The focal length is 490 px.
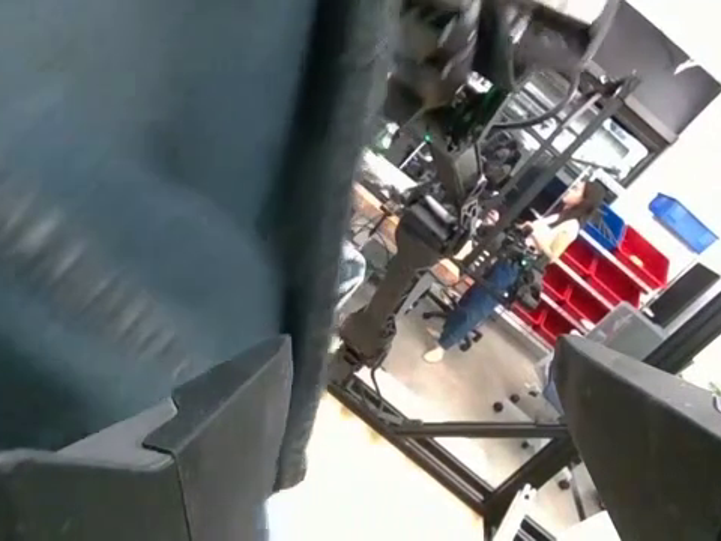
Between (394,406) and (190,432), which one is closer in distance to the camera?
(190,432)

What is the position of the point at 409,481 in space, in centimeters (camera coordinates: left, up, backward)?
(-8.1, -34.7, -79.1)

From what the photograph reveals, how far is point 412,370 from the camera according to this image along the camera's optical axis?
3.082 metres

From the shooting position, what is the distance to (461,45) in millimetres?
261

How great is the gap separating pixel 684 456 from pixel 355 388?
0.844 meters

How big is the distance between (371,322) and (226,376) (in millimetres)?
690

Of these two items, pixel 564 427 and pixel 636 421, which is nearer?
pixel 636 421

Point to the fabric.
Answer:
[92,196]

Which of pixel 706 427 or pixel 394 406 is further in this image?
pixel 394 406

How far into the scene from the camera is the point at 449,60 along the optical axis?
27.3cm

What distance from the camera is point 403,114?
1.121ft

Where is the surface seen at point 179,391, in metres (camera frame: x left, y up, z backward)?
(0.029, -0.019, -0.078)

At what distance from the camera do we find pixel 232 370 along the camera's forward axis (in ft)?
0.281

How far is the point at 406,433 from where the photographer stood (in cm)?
87.0

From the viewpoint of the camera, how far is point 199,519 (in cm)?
6.5

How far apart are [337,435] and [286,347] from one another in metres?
0.714

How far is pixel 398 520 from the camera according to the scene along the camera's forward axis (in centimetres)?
70.6

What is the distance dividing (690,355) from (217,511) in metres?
0.774
